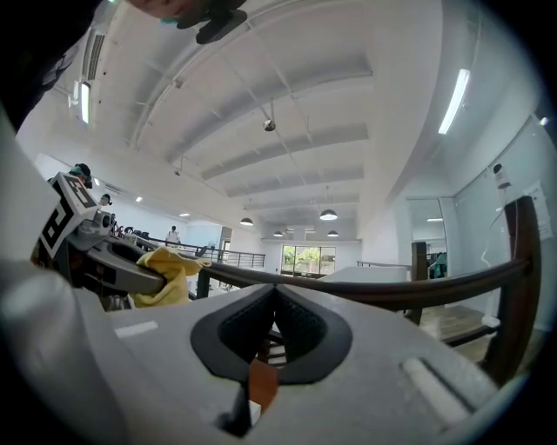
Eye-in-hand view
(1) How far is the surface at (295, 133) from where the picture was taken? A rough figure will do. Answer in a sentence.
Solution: The photo places the surface at (295, 133) at a depth of 9 ft.
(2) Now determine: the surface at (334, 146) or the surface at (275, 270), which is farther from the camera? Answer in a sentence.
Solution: Ranking the surface at (334, 146) and the surface at (275, 270) by depth, the farther comes out as the surface at (275, 270).
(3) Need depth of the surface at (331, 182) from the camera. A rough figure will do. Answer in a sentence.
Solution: The distance between the lens and the surface at (331, 182) is 13 ft.
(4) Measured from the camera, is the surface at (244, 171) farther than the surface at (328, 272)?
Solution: no
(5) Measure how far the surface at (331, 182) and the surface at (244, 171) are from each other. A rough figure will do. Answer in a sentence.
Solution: The 3D distance between the surface at (331, 182) and the surface at (244, 171) comes to 9 ft.
